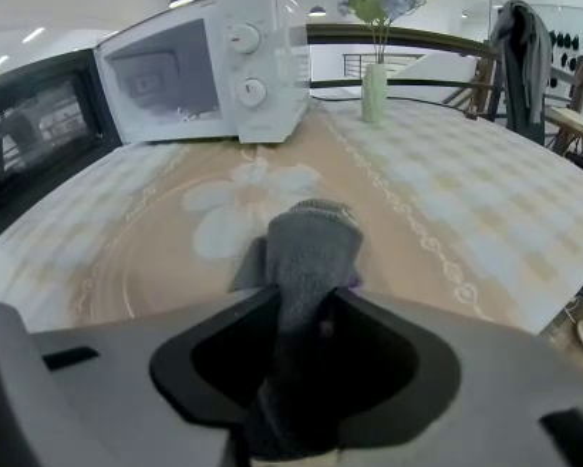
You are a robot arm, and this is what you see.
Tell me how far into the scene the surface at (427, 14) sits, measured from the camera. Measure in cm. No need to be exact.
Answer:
Its depth is about 198 cm.
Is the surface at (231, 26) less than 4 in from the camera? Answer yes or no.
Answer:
no
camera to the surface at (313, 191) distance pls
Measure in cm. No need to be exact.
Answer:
The surface at (313, 191) sits about 23 cm away.
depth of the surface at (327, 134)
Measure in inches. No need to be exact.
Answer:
Looks like 14 in.
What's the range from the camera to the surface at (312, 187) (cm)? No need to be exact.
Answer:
24 cm.
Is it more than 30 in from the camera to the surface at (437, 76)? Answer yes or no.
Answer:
yes
